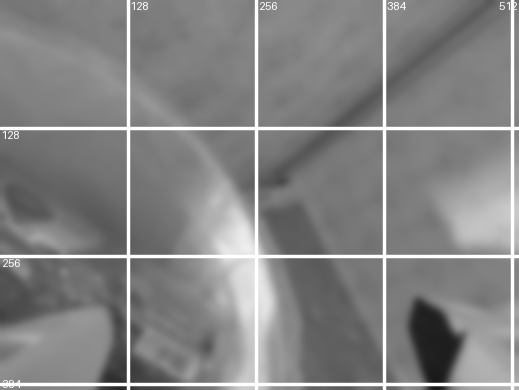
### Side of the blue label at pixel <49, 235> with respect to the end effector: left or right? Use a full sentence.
With respect to the fingers, the blue label at pixel <49, 235> is located on the left.

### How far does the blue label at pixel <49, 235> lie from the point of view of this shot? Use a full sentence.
The blue label at pixel <49, 235> appears at a camera distance of 16.6 centimeters.

